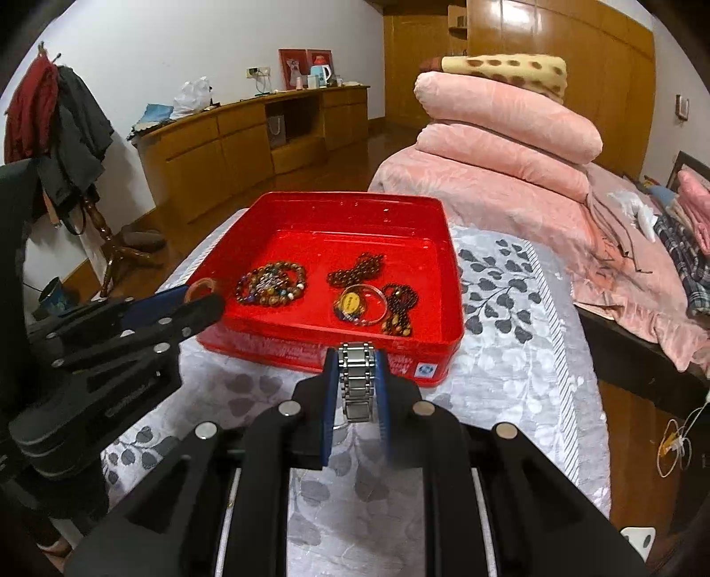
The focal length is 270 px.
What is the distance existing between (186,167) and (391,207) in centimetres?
142.6

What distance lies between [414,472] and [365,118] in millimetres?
2976

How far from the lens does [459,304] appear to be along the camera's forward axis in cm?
20.1

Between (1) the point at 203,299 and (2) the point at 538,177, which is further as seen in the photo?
(2) the point at 538,177

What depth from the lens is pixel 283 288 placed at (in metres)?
0.301

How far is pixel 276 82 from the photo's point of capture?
181.0cm

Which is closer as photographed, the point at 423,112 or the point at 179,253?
the point at 179,253

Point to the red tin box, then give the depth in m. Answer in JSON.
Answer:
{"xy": [453, 266], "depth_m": 0.243}

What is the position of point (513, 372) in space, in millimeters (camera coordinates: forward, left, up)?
(223, -150, -77)

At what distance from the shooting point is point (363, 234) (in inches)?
15.31

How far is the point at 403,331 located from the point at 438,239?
0.157 m

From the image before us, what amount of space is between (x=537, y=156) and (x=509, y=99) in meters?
0.199

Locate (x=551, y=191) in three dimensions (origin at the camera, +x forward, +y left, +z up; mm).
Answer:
(681, -636, 325)

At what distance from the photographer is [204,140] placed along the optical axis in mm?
1210

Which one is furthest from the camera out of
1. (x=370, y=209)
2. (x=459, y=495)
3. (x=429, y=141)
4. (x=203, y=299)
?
(x=429, y=141)

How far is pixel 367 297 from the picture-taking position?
0.298 metres

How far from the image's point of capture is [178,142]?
1.077m

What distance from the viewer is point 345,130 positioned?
224.7cm
